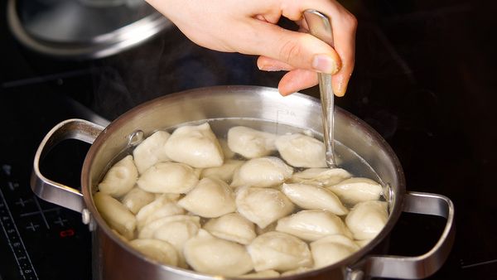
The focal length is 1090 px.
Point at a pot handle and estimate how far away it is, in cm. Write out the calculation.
Location: (45, 147)
Edges: (50, 201), (74, 118)
Size in the image = √((74 − 50)² + (201 − 118)²) = 86 px
Real size ≈ 6.3 cm
Distance from the camera = focal length × real size ÷ size in the image = 1090 × 6.3 ÷ 86 = 79.8 cm
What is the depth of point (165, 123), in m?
0.877
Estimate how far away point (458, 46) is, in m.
1.194
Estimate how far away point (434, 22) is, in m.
1.214
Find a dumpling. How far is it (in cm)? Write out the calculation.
Location: (312, 224)
Edges: (277, 224), (345, 225)
Size in the image = √((345 − 277)² + (225 − 224)²) = 68 px
Real size ≈ 4.9 cm
Distance from the camera = focal length × real size ÷ size in the image = 1090 × 4.9 ÷ 68 = 78.5 cm
